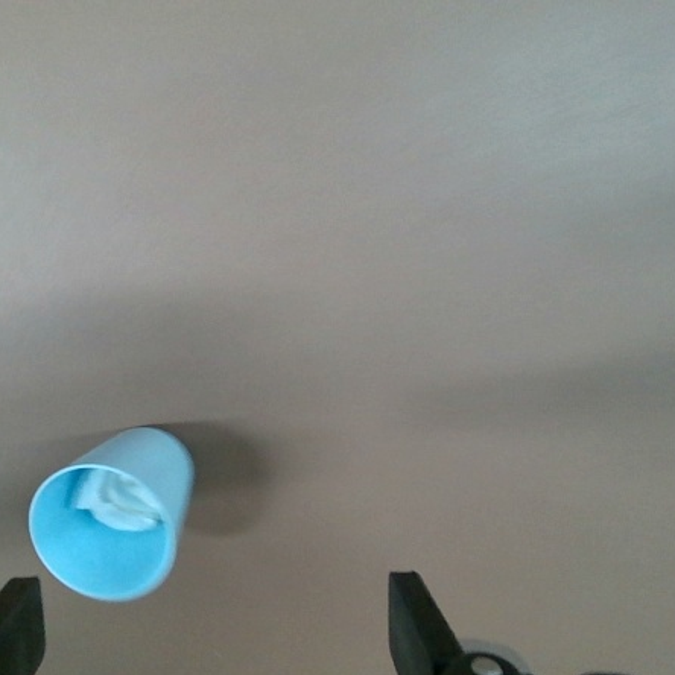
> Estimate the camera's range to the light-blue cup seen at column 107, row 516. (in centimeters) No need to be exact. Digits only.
34
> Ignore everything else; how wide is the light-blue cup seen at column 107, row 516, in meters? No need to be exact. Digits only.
0.08
